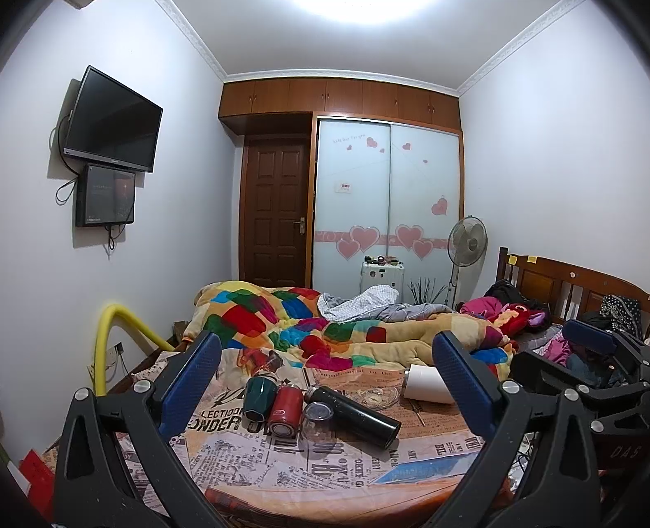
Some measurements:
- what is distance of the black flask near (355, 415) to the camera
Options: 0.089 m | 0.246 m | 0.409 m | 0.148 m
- 0.409 m
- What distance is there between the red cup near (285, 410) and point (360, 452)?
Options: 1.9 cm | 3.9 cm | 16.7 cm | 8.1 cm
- 16.7 cm
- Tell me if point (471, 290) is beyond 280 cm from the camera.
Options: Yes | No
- No
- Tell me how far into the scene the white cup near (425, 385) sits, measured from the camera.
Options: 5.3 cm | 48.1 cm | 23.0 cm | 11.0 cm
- 48.1 cm
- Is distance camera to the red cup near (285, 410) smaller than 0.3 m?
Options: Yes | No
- No
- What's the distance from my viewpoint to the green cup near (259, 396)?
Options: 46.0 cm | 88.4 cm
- 46.0 cm
